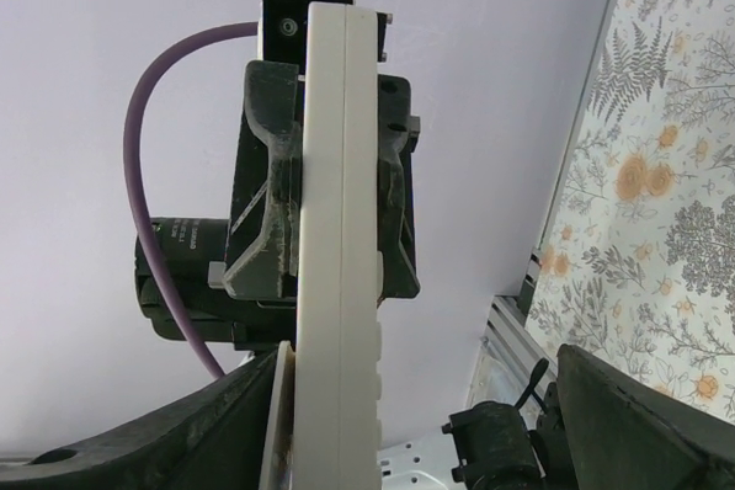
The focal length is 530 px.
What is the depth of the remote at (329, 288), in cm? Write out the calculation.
Real size ≈ 2.0 cm
Endpoints: (298, 288), (382, 289)
Size in the image = √((382 - 298)² + (289 - 288)²) = 84 px
Distance from the camera = focal length × real size / size in the image = 530 × 2.0 / 84 = 12.6 cm
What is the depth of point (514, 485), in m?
0.46
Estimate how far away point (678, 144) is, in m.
0.46
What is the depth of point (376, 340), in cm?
12.8
